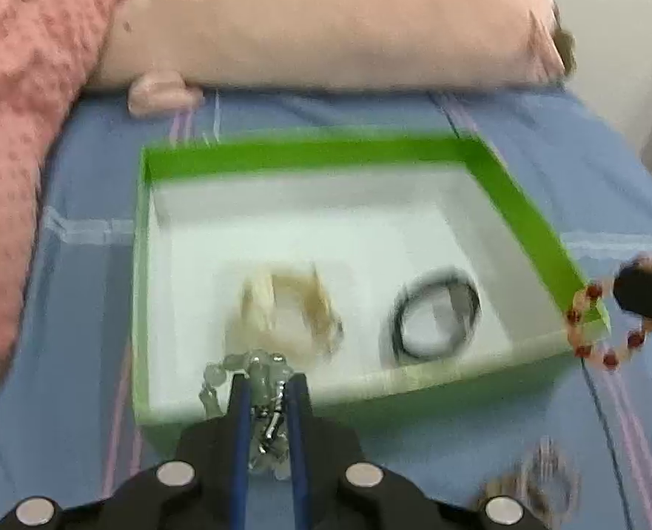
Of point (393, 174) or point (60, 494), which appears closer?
point (60, 494)

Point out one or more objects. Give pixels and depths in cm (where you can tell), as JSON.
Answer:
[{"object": "green box", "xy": [517, 193], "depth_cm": 32.7}, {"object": "red-bead bracelet", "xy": [607, 314]}]

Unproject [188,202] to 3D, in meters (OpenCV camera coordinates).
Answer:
(-0.107, -0.050, 0.342)

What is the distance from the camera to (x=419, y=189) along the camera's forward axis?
39.6cm

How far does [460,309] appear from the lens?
1.030 ft

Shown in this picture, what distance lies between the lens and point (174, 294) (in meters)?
0.307

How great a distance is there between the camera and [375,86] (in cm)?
52.9

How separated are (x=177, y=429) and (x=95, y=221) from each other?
9.00 inches

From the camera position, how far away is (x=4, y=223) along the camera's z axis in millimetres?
261

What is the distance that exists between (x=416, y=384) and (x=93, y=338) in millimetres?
209

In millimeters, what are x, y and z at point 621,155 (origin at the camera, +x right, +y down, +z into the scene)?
(447, -162, 561)

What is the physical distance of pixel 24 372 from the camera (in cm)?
24.3

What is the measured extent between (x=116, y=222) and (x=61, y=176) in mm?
91

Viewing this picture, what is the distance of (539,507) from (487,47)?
0.507m

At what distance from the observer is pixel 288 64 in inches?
18.73

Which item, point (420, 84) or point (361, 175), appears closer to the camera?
point (361, 175)

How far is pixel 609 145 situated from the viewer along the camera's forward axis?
573mm

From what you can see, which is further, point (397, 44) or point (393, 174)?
point (397, 44)
